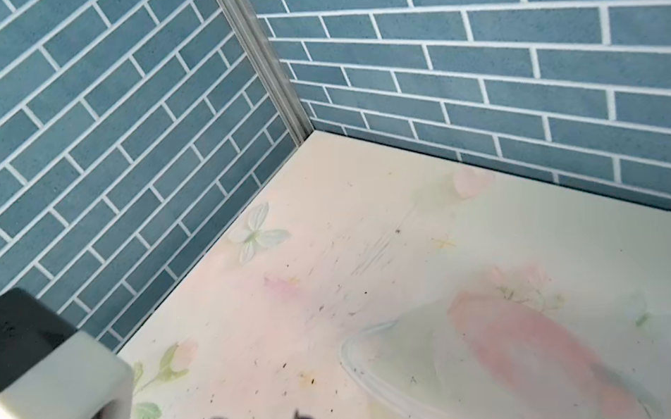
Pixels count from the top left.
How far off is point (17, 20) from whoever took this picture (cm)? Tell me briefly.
From the lens, point (17, 20) is about 52.2 cm away.
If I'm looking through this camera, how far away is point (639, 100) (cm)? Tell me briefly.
Along the camera's viewing axis, point (639, 100) is 46.7 cm out.
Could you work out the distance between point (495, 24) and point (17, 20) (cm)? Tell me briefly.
distance from point (495, 24) to point (17, 20) is roughly 55.3 cm
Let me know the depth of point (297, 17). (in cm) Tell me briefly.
Relative to the camera, point (297, 17) sits at a depth of 68.0 cm.
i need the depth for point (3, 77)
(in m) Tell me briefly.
The camera sees point (3, 77) at a depth of 0.526 m.
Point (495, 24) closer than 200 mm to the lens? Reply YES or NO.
NO.
